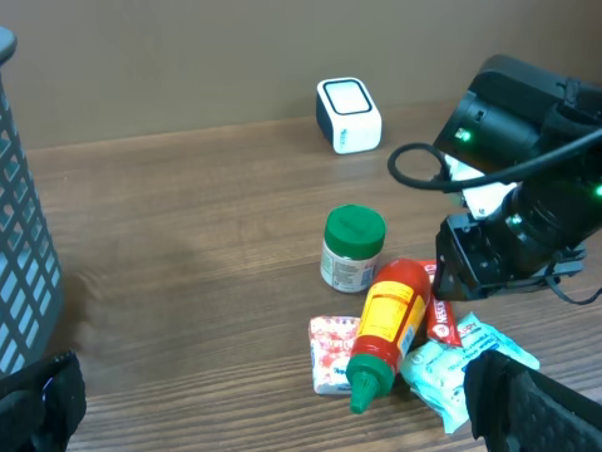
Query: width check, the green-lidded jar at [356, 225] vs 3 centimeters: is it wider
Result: Yes
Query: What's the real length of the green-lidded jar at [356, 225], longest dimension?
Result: Around 9.8 centimeters
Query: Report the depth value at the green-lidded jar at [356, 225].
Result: Around 44.6 centimeters
